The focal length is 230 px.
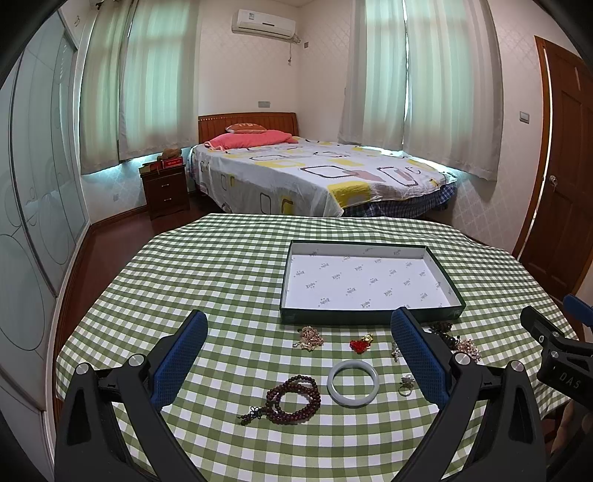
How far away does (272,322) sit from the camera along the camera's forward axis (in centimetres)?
35.4

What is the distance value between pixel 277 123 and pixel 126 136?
74.21 inches

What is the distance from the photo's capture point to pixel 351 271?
47.1 cm

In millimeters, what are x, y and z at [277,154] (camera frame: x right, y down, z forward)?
(-160, -674, 1535)

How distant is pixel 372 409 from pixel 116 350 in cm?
39.8

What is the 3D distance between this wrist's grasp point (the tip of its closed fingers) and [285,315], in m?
0.221

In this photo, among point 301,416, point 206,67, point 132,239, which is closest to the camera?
point 301,416

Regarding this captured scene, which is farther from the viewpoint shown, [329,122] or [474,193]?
[329,122]

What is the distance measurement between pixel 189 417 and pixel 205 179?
194.2 cm

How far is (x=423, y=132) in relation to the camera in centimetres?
154.4

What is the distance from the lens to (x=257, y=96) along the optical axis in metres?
2.413

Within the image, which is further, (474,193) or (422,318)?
(474,193)

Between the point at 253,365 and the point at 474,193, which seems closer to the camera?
the point at 253,365

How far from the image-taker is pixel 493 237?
1386 millimetres

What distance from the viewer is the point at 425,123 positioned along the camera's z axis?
1.491 meters

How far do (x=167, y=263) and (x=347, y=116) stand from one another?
232.0 cm

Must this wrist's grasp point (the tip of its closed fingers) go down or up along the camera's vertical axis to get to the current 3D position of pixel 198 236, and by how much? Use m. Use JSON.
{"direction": "up", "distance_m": 0.068}

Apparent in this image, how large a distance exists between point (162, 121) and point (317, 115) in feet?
6.140

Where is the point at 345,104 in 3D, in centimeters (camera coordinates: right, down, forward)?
(50.0, -153.9, 205.0)

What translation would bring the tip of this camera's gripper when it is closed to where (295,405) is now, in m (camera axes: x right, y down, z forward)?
(-0.004, 0.159, 0.101)

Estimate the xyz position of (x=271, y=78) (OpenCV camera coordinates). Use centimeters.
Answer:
(-37.2, -223.9, 238.1)

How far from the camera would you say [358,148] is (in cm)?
205.4

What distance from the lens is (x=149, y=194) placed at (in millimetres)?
1812

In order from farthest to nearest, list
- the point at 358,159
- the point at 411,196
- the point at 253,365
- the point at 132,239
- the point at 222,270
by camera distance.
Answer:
1. the point at 132,239
2. the point at 358,159
3. the point at 411,196
4. the point at 222,270
5. the point at 253,365

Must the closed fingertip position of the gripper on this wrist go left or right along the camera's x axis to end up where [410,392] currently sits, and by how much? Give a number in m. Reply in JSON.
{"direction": "right", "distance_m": 0.151}

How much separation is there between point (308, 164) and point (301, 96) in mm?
2207

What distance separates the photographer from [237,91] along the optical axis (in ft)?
7.311
